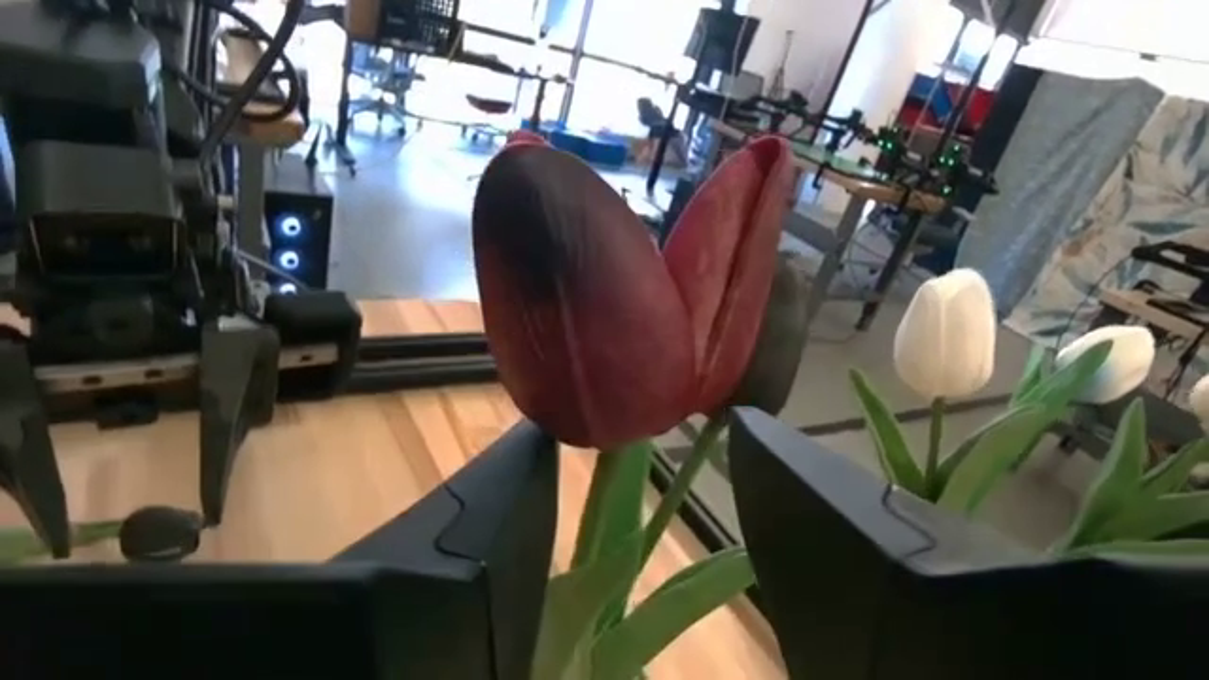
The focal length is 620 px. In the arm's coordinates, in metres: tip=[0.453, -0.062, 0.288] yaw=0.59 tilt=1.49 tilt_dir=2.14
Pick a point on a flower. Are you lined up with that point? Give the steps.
Flower: pixel (947, 327)
Where the gripper would land, going straight down: (659, 437)
Error right in the image ≈ 0.115 m
Error up in the image ≈ 0.103 m
Image right, in the arm's axes = (cos(yaw), sin(yaw)) = (cos(0.59), sin(0.59)) = (0.831, 0.556)
Image up, in the arm's axes = (-sin(yaw), cos(yaw)) = (-0.556, 0.831)
Move = error right * image right + error up * image up = 0.115 * (0.831, 0.556) + 0.103 * (-0.556, 0.831) = (0.038, 0.150) m
New position = tip + move = (0.453, -0.062) + (0.038, 0.150) = (0.491, 0.088) m
Distance to move = sqrt(0.038^2 + 0.150^2) = 0.155 m
Lined up (within 0.02 m)? 0.155 >= 0.02, so no
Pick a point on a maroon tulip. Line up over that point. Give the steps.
Maroon tulip: pixel (624, 323)
Where the gripper would land, going straight down: (659, 437)
Error right in the image ≈ -0.013 m
Error up in the image ≈ -0.007 m, after correcting for the viewing angle (in raw pixels, the point is above the landing spot)
Image right, in the arm's axes = (cos(yaw), sin(yaw)) = (cos(0.59), sin(0.59)) = (0.831, 0.556)
Image up, in the arm's axes = (-sin(yaw), cos(yaw)) = (-0.556, 0.831)
Move = error right * image right + error up * image up = -0.013 * (0.831, 0.556) + (-0.007) * (-0.556, 0.831) = (-0.007, -0.013) m
New position = tip + move = (0.453, -0.062) + (-0.007, -0.013) = (0.446, -0.075) m
Distance to move = sqrt((-0.007)^2 + (-0.013)^2) = 0.015 m
Already lined up (within 0.02 m)? 0.015 < 0.02, so yes
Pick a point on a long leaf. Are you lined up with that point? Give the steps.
Long leaf: pixel (720, 577)
Where the gripper would land, going straight down: (659, 437)
Error right in the image ≈ 0.036 m
Error up in the image ≈ 0.024 m, after correcting for the viewing angle (in raw pixels, the point is below the landing spot)
Image right, in the arm's axes = (cos(yaw), sin(yaw)) = (cos(0.59), sin(0.59)) = (0.831, 0.556)
Image up, in the arm's axes = (-sin(yaw), cos(yaw)) = (-0.556, 0.831)
Move = error right * image right + error up * image up = 0.036 * (0.831, 0.556) + 0.024 * (-0.556, 0.831) = (0.017, 0.040) m
New position = tip + move = (0.453, -0.062) + (0.017, 0.040) = (0.470, -0.022) m
Distance to move = sqrt(0.017^2 + 0.040^2) = 0.043 m
Lined up (within 0.02 m)? 0.043 >= 0.02, so no
